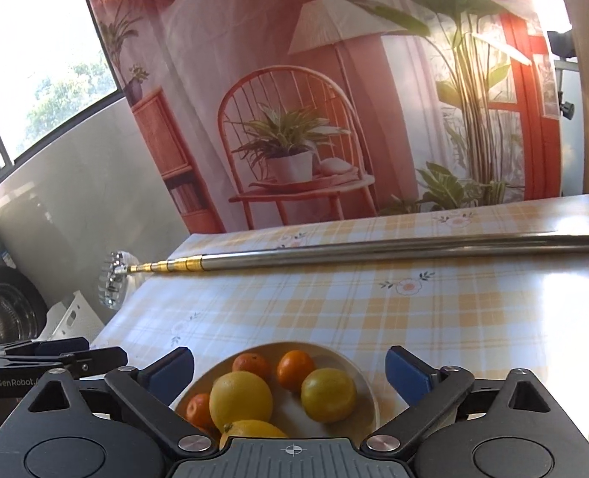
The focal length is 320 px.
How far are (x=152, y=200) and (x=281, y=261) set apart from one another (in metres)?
1.059

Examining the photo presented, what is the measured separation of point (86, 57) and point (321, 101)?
1304mm

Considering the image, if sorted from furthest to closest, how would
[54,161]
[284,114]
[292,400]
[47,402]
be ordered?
[54,161]
[284,114]
[292,400]
[47,402]

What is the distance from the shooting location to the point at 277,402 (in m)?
0.273

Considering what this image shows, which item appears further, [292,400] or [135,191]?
[135,191]

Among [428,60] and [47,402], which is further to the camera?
[428,60]

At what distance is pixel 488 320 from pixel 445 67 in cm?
56.6

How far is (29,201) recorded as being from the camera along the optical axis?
1.081 m

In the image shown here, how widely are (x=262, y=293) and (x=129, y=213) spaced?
1.119 meters

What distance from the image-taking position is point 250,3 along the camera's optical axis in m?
0.636

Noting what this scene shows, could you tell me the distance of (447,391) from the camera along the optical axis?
7.2 cm

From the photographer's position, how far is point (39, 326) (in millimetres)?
1083

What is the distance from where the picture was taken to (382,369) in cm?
27.3

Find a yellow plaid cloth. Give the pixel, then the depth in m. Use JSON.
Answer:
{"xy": [454, 318], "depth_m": 0.294}

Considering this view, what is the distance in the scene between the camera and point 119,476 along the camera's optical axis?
38 mm

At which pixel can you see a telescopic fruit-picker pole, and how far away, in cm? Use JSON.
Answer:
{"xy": [390, 249], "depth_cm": 40.3}

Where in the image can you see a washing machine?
(1, 305)

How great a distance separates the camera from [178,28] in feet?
2.420

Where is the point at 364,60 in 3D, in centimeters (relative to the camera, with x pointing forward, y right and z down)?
(63.9, 15.9, -41.3)

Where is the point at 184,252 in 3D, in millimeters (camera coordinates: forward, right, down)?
(685, -246, 26)
